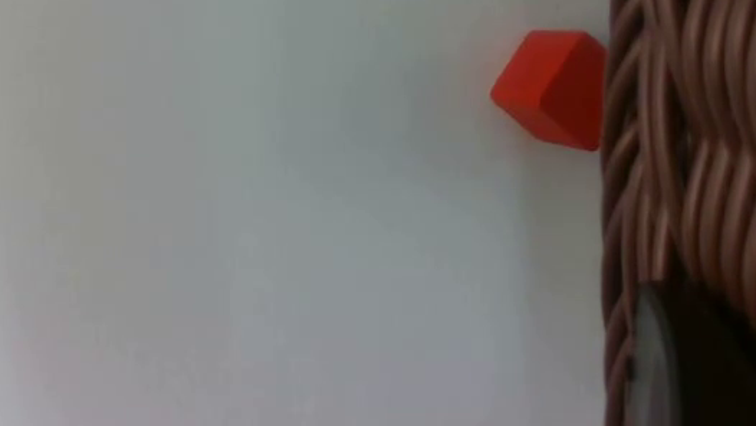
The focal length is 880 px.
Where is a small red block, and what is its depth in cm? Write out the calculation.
Location: (552, 89)
Edges: (544, 141), (550, 30)
Span in pixels = √((550 - 544)² + (141 - 30)²) = 111 px
True span ≈ 3.9 cm
Depth = focal length · true span / span in pixels = 880 · 3.9 / 111 = 30.9 cm
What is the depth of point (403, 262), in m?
0.305
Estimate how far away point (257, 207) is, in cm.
28.2
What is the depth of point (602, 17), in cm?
33.5
